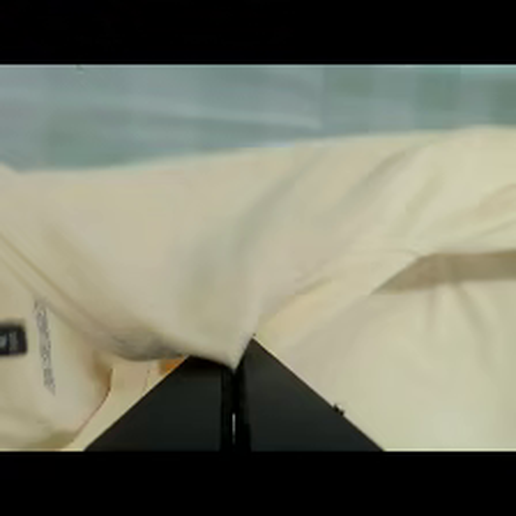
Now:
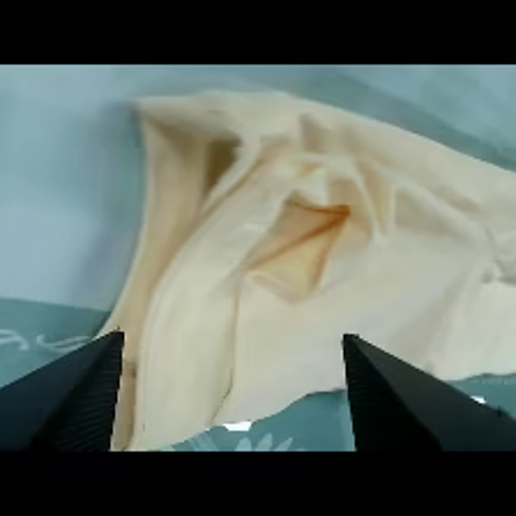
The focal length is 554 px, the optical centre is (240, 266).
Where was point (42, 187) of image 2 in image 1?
out of view
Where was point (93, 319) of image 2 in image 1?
out of view
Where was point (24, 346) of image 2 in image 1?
out of view
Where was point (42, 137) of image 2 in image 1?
out of view
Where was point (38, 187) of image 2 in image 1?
out of view
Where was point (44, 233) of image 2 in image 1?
out of view
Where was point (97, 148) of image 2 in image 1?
out of view
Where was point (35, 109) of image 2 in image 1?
out of view
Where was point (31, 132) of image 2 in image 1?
out of view
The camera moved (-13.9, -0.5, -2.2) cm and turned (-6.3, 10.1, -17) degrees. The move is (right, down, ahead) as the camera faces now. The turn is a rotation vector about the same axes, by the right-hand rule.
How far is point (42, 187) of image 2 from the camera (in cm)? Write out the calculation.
Match in image 1: out of view, so can't triangulate
Estimated depth: about 21.1 cm
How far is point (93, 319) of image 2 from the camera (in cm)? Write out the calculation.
Match in image 1: out of view, so can't triangulate
Estimated depth: about 24.8 cm
